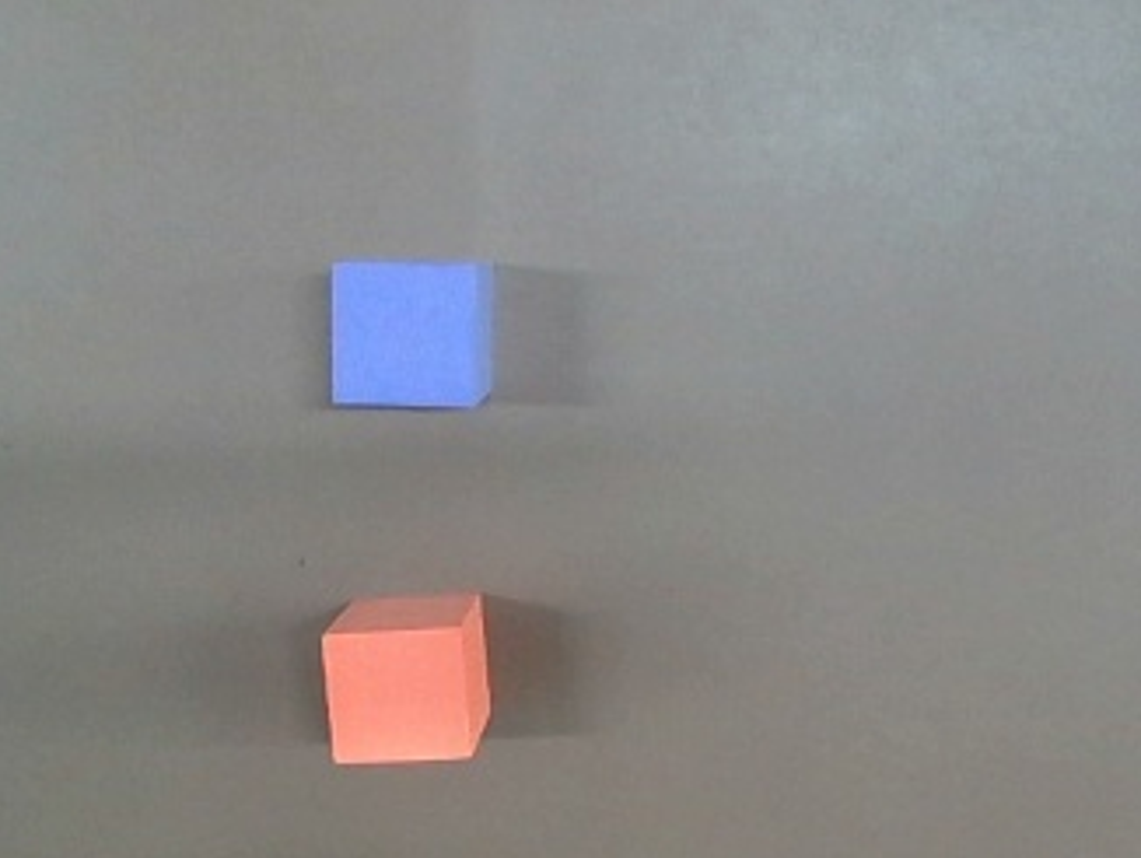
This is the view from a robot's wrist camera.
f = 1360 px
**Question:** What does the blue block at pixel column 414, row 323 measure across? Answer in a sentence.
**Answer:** Edge to edge, the blue block at pixel column 414, row 323 spans 66 millimeters.

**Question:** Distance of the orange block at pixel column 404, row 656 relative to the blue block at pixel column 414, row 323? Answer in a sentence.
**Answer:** Going straight from the blue block at pixel column 414, row 323 to the orange block at pixel column 404, row 656 covers 148 millimeters.

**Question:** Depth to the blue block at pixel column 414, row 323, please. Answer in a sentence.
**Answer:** The image puts the blue block at pixel column 414, row 323 at a depth of 565 millimeters.

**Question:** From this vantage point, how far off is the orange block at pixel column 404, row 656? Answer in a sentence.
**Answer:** Measured from the camera, the orange block at pixel column 404, row 656 is 600 millimeters away.

